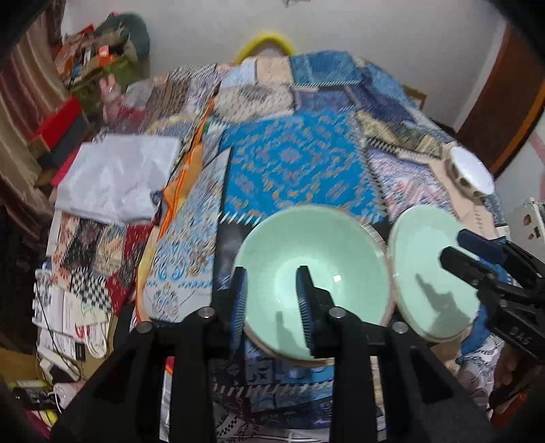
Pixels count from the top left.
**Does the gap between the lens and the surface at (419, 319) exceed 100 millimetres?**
yes

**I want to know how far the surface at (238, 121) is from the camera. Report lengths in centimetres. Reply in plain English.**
The range from the camera to the surface at (238, 121) is 52.7 centimetres.

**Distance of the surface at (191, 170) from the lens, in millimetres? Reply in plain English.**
The camera sees the surface at (191, 170) at a depth of 391 millimetres.

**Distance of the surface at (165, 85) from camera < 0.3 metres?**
no

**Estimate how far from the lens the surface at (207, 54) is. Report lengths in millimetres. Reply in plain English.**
Relative to the camera, the surface at (207, 54) sits at a depth of 1122 millimetres.

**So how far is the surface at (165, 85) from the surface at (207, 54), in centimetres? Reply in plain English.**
A string stretched from the surface at (165, 85) to the surface at (207, 54) would measure 73.8 centimetres.

